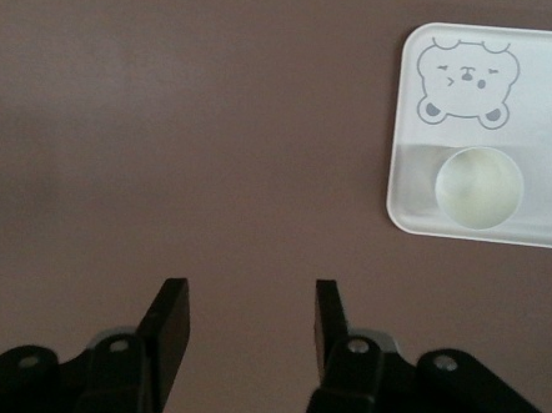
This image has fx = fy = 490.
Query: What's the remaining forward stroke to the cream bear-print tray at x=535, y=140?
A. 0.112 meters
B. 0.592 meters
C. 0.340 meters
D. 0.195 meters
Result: C
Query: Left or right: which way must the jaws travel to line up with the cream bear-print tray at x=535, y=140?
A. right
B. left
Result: A
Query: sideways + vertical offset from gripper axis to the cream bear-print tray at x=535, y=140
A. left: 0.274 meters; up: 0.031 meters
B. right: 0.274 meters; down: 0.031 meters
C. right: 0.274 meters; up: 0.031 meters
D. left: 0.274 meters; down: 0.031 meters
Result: C
